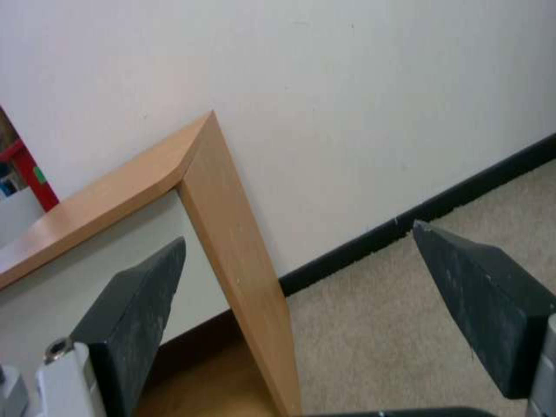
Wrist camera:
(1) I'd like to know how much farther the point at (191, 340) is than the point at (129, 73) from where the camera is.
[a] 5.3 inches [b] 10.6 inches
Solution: [a]
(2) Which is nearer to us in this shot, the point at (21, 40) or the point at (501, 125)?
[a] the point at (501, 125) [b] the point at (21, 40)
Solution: [b]
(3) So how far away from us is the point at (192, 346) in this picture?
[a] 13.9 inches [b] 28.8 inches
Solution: [b]
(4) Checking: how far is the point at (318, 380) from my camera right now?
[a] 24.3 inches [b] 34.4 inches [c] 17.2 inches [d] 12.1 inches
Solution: [a]
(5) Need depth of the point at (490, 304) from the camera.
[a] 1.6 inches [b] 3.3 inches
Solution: [b]
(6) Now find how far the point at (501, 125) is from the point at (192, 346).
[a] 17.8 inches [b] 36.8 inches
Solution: [b]
